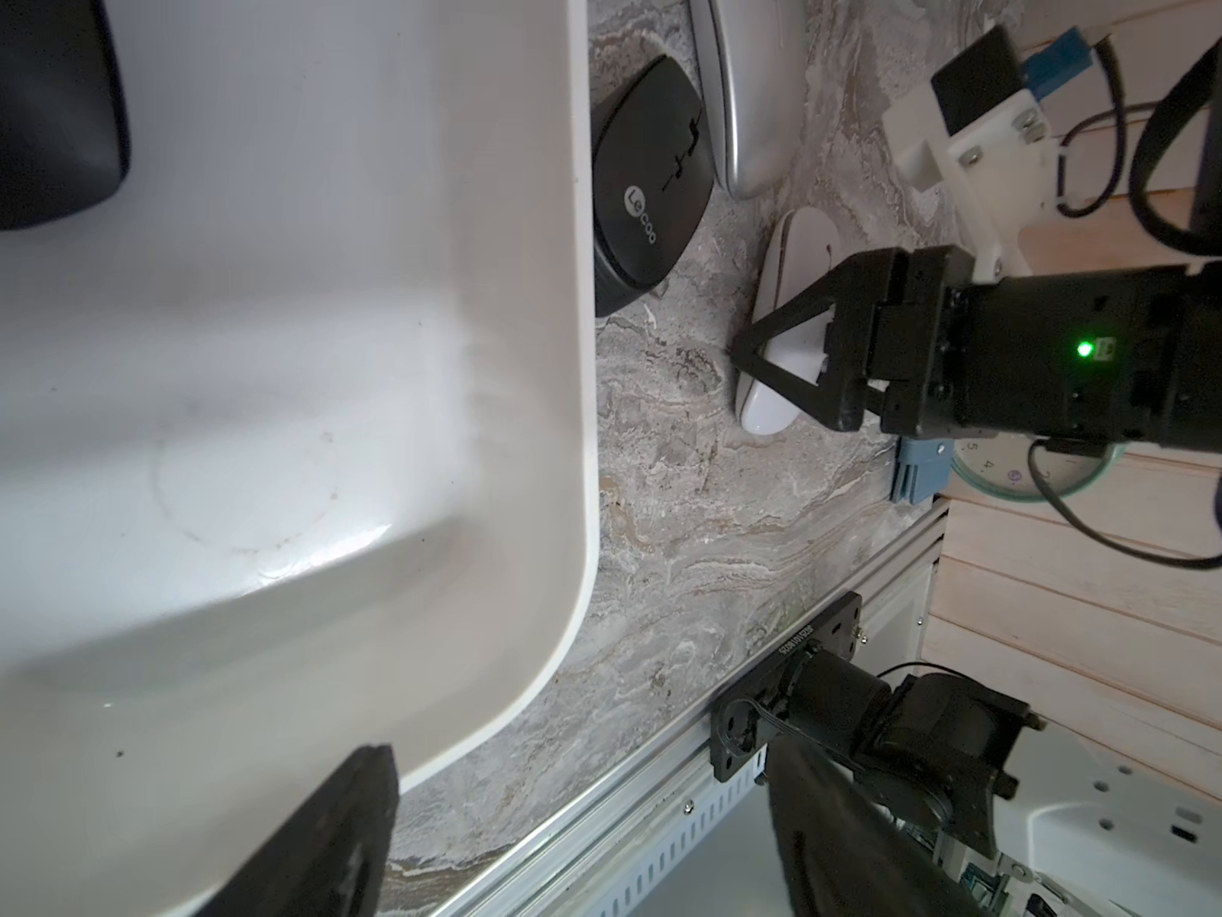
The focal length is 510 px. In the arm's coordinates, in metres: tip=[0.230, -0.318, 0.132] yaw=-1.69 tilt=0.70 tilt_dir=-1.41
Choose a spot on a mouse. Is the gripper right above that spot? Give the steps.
Mouse: at (777, 261)
Spot straight below the gripper: (379, 546)
Error right in the image: about 0.222 m
Error up in the image: about 0.096 m
Image right, in the arm's axes = (cos(yaw), sin(yaw)) = (cos(-1.69), sin(-1.69)) = (-0.119, -0.993)
Image up, in the arm's axes = (-sin(yaw), cos(yaw)) = (0.993, -0.119)
Move = error right * image right + error up * image up = 0.222 * (-0.119, -0.993) + 0.096 * (0.993, -0.119) = (0.069, -0.232) m
Target = tip + move = (0.230, -0.318) + (0.069, -0.232) = (0.299, -0.550) m
Length of the move = sqrt(0.069^2 + (-0.232)^2) = 0.242 m
Lined up (within 0.02 m)? 0.242 >= 0.02, so no
